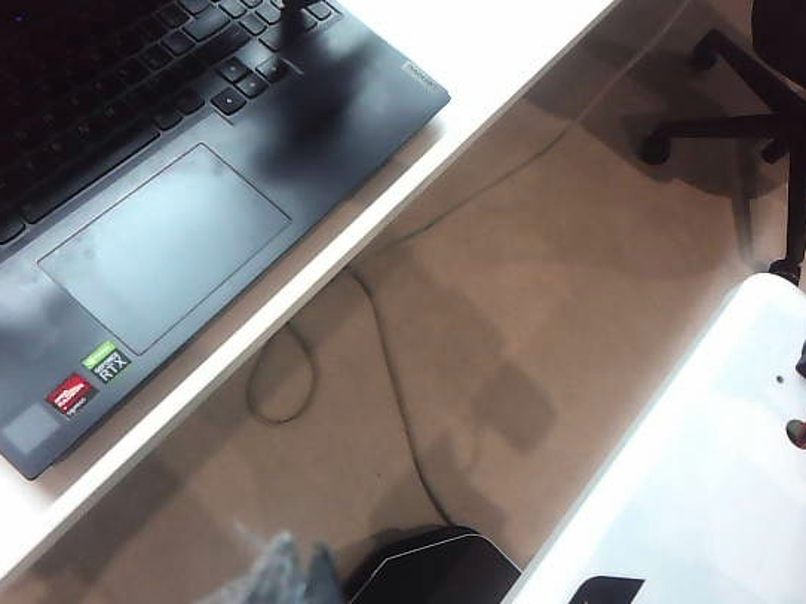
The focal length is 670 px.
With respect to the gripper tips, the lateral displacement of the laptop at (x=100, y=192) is 14 cm to the left.
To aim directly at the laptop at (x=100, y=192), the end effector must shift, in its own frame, down.
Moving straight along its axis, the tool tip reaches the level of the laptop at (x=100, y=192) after 30 cm.
